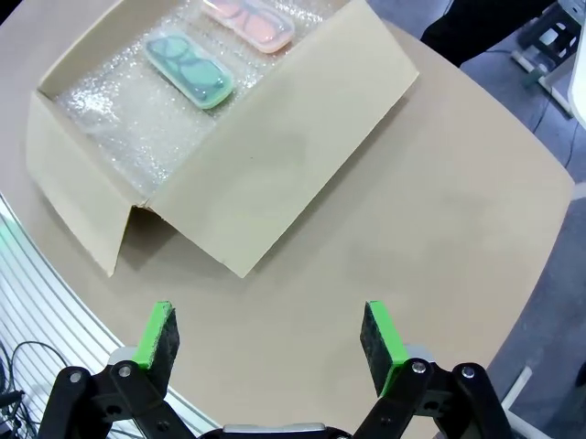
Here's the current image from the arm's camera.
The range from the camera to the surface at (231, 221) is 33.2 centimeters.
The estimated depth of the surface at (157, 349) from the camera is 10.4 centimeters.
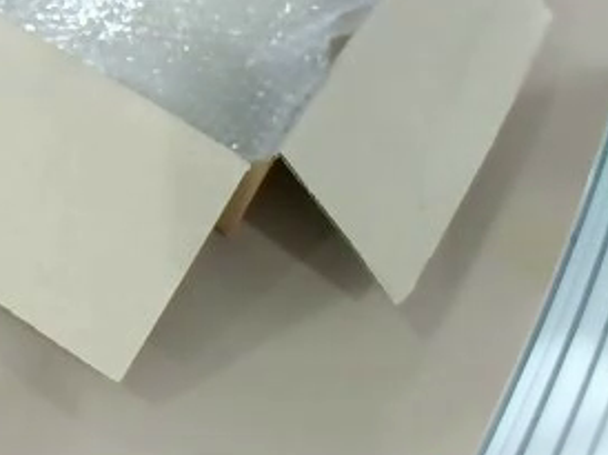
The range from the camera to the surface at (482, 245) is 49.7 centimeters.
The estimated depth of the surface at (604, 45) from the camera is 58.0 centimeters.
